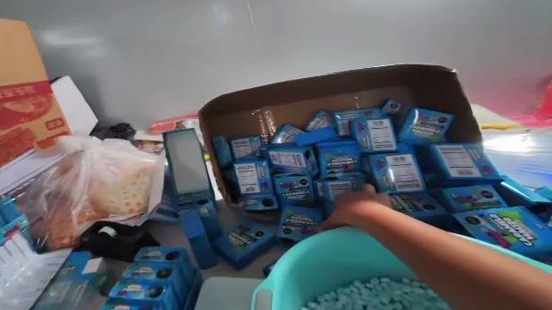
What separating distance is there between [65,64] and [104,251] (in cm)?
115.0

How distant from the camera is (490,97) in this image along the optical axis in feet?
5.534

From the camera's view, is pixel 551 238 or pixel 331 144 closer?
pixel 551 238

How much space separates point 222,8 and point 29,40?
73.2 cm

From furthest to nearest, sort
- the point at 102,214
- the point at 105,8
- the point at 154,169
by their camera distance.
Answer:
the point at 105,8 → the point at 154,169 → the point at 102,214

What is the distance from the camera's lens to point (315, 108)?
0.729m

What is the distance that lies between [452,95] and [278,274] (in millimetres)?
551

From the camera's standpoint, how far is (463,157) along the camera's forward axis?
2.037ft

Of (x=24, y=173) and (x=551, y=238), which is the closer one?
(x=551, y=238)

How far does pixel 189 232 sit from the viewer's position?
0.510 m

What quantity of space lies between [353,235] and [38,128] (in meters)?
0.836

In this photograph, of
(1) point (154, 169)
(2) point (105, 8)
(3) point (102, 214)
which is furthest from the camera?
(2) point (105, 8)

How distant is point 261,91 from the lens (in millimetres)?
612

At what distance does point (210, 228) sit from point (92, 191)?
0.344m

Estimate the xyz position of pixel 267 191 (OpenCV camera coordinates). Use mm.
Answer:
(-25, 105, 662)

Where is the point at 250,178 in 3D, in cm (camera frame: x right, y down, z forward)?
(-6.0, 6.7, 66.1)

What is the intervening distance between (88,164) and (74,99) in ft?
1.782

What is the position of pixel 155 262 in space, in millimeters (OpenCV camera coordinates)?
(-188, 222, 446)

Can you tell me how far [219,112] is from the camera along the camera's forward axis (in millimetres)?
625

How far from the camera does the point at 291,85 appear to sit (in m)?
0.631

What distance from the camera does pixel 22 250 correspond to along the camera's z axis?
20.33 inches

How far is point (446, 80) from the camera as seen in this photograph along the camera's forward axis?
2.033 feet
